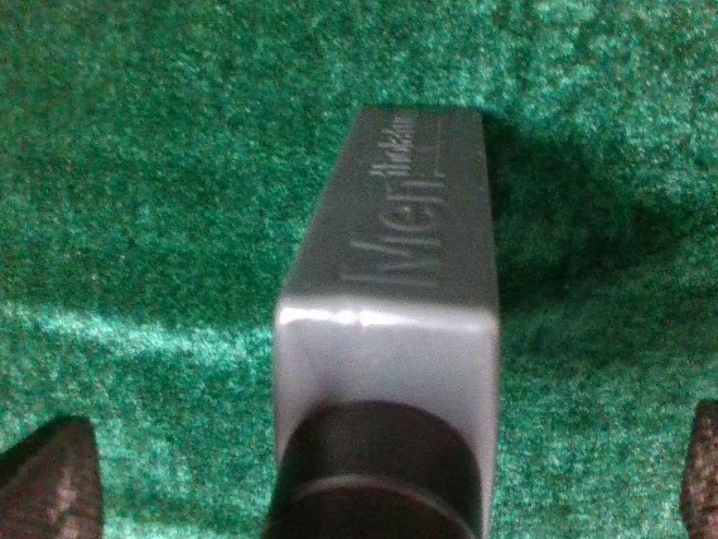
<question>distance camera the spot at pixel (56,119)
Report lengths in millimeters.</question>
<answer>209</answer>
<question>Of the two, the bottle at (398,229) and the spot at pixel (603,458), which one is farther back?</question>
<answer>bottle at (398,229)</answer>
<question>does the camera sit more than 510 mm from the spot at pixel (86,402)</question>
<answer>No.</answer>
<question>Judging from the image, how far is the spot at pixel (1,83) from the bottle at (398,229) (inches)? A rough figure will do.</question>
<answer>5</answer>
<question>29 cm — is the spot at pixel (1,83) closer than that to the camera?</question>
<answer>Yes.</answer>
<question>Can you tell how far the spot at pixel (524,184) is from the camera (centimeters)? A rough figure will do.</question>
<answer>20</answer>
